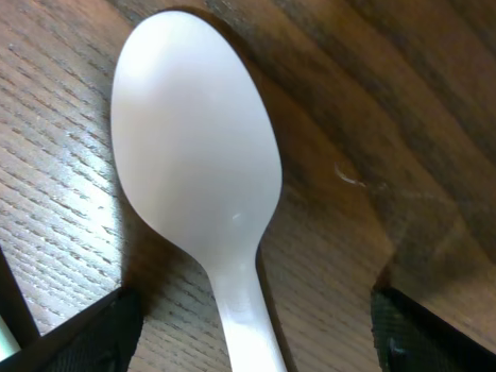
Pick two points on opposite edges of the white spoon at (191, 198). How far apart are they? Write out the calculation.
Actual size ≈ 3.5 cm
Opposite edges: (135, 209), (280, 182)
Size in pixels = √((280 − 135)² + (209 − 182)²) = 147 px
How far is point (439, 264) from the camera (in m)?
0.09
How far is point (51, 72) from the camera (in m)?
0.07
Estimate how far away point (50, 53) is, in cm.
6.9
